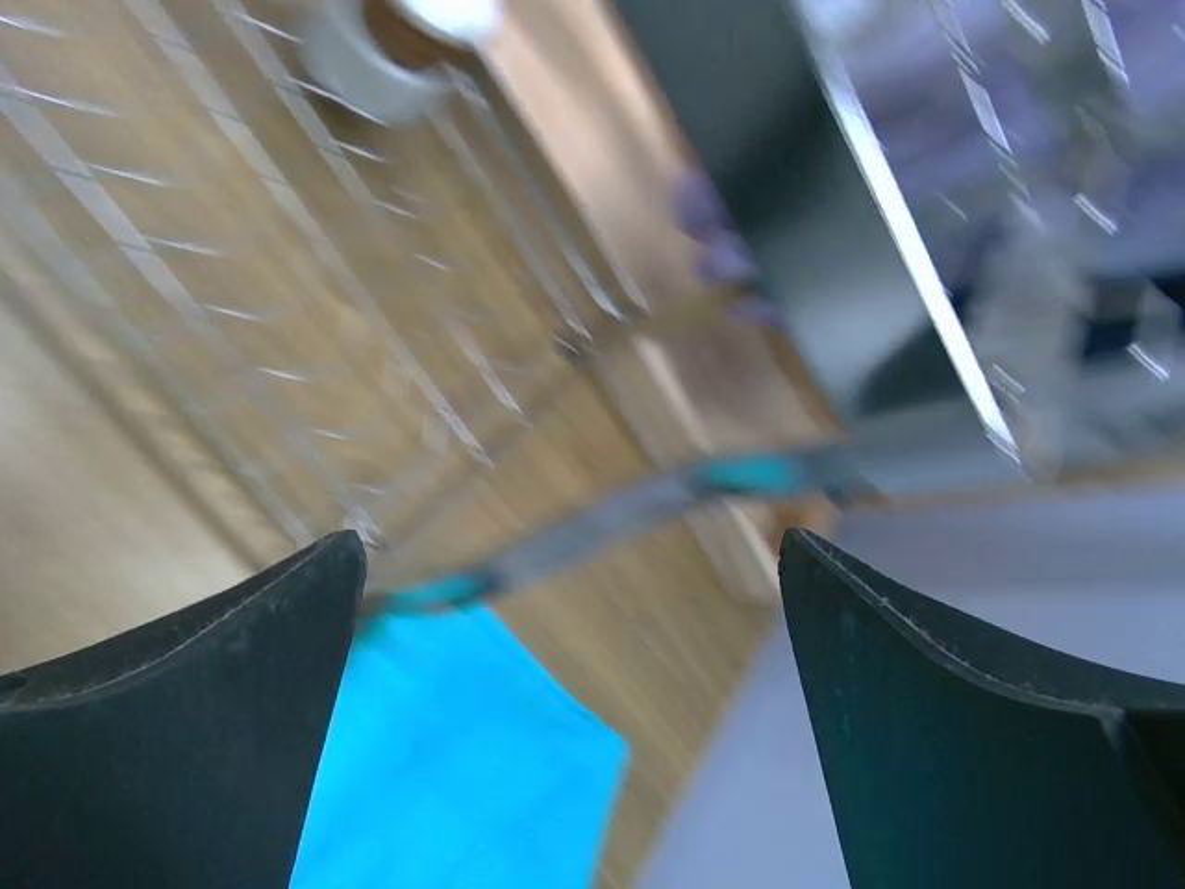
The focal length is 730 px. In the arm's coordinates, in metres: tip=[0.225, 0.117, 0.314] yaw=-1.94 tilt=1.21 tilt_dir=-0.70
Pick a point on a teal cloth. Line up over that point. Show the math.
Teal cloth: at (467, 776)
Spot straight below the gripper: (208, 588)
Error right in the picture ≈ 0.145 m
Error up in the picture ≈ -0.109 m
Picture right, in the arm's axes = (cos(yaw), sin(yaw)) = (cos(-1.94), sin(-1.94)) = (-0.361, -0.933)
Picture up, in the arm's axes = (-sin(yaw), cos(yaw)) = (0.933, -0.361)
Move = error right · picture right + error up · picture up = 0.145 · (-0.361, -0.933) + (-0.109) · (0.933, -0.361) = (-0.154, -0.096) m
Target = tip + move = (0.225, 0.117) + (-0.154, -0.096) = (0.071, 0.021) m
Distance to move = √((-0.154)² + (-0.096)²) = 0.181 m
Already lined up (within 0.02 m)? 0.181 ≥ 0.02, so no
